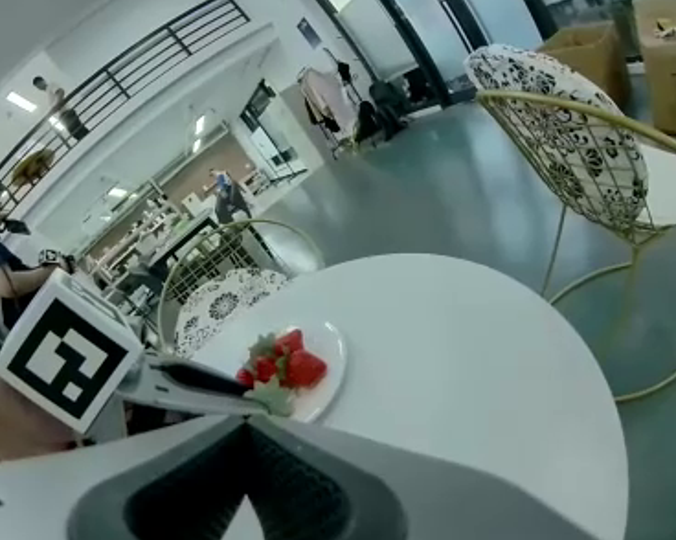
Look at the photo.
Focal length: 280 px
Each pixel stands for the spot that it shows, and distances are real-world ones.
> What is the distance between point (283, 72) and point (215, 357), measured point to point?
Roughly 565.6 centimetres in a straight line.
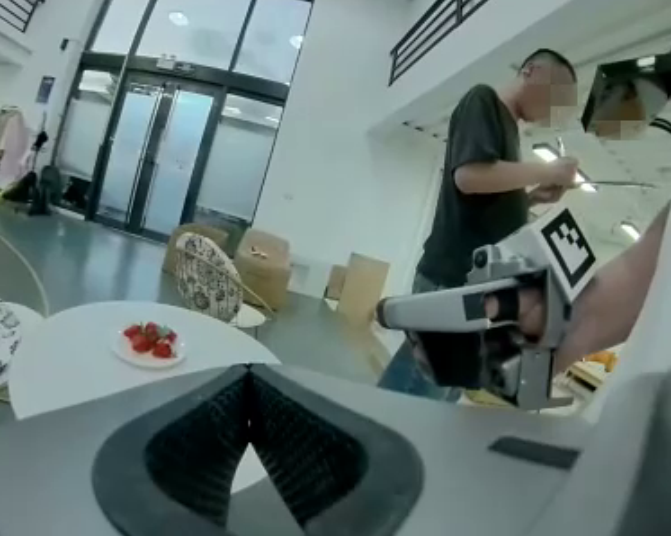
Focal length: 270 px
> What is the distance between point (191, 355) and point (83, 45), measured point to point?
Roughly 540.1 centimetres in a straight line.
